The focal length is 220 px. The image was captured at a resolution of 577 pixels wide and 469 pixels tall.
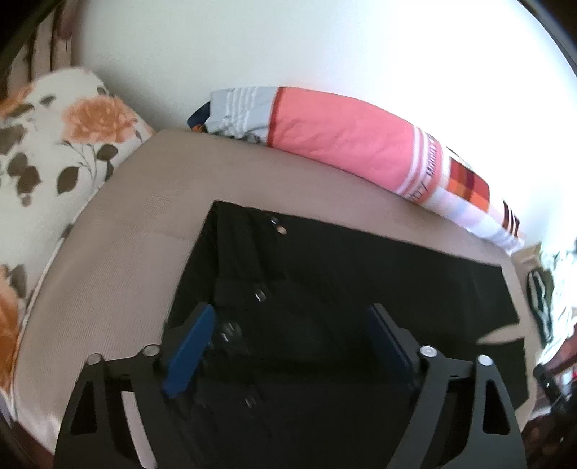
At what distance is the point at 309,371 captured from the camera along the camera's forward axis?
20.9 cm

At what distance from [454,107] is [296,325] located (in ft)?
1.856

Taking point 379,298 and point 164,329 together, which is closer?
point 164,329

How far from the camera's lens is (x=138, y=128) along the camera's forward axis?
1.115 ft

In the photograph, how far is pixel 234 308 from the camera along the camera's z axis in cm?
22.1

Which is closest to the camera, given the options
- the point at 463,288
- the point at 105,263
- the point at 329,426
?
the point at 329,426

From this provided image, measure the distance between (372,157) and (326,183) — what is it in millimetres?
115

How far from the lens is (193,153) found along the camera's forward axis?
0.378 metres

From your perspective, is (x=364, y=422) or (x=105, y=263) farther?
(x=105, y=263)

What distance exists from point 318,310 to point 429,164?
391 millimetres

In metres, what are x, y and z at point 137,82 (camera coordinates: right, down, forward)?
(-0.422, -0.449, 0.380)

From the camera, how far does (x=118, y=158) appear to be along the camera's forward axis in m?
0.296

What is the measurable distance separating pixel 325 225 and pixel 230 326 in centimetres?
20.6

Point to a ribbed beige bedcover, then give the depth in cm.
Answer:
[144,224], 26.6 cm

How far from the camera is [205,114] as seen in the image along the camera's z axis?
16.94 inches

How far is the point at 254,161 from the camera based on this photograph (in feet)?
1.318

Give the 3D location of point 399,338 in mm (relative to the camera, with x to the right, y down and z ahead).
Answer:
(48, 41, 83)

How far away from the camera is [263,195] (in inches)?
13.89
